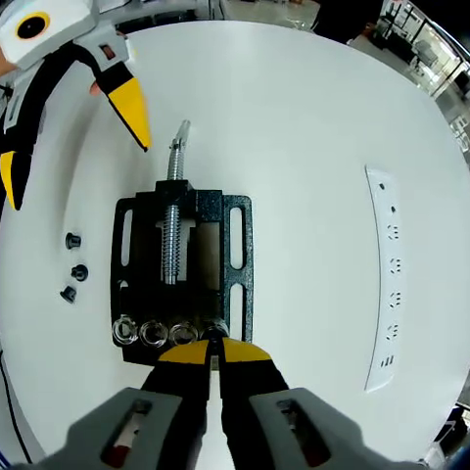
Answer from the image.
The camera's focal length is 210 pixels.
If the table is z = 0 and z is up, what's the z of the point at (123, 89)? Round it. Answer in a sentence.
Relative to the table, the height of the point at (123, 89) is 11 cm.
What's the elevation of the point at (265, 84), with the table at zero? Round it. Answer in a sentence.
The point at (265, 84) is 0 cm above the table.
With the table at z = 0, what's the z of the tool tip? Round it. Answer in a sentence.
The tool tip's height over the table is 6 cm.
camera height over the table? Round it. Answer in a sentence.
The lens's height over the table is 19 cm.
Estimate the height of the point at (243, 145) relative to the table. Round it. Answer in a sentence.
The point at (243, 145) is 0 cm above the table.
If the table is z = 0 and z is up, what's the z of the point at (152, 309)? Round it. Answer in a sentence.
Measured up from the table, the point at (152, 309) is at 4 cm.
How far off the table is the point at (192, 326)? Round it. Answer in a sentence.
The point at (192, 326) is 5 cm above the table.
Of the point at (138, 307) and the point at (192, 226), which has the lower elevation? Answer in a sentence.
Of the point at (138, 307) and the point at (192, 226), the point at (192, 226) is lower.
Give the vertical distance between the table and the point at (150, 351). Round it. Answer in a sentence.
Relative to the table, the height of the point at (150, 351) is 5 cm.
